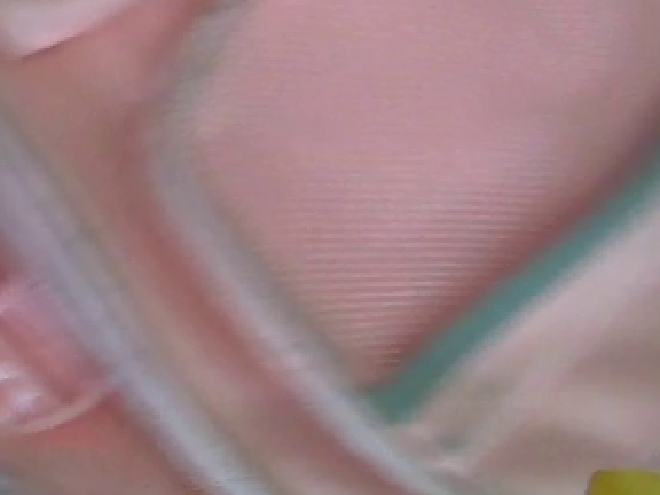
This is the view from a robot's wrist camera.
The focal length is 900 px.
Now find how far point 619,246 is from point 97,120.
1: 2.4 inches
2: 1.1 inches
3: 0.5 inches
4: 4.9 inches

4

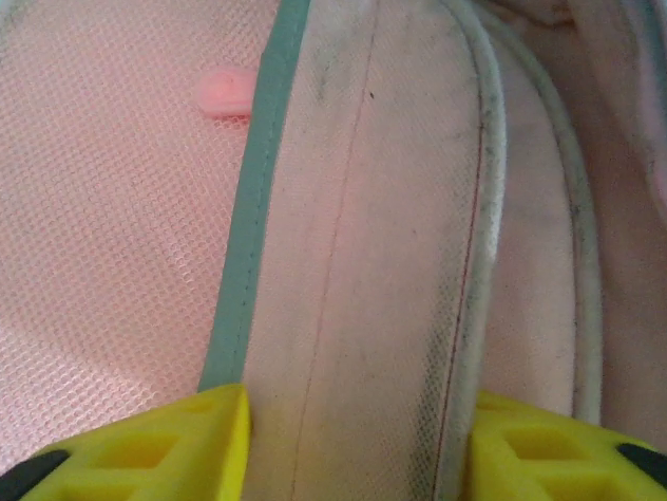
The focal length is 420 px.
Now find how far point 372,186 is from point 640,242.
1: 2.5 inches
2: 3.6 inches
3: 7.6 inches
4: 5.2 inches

1

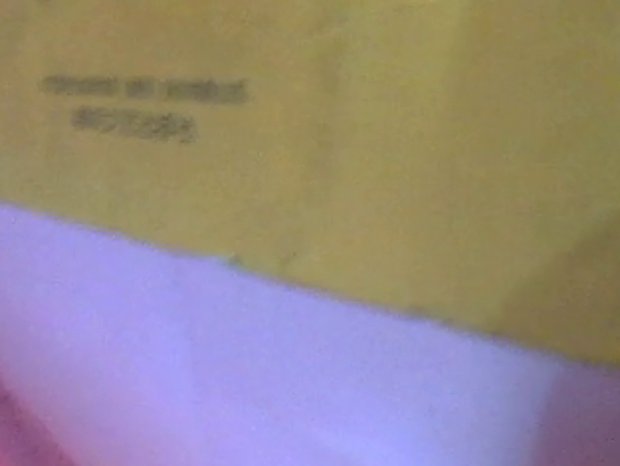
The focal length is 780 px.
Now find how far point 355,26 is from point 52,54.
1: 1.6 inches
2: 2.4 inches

2

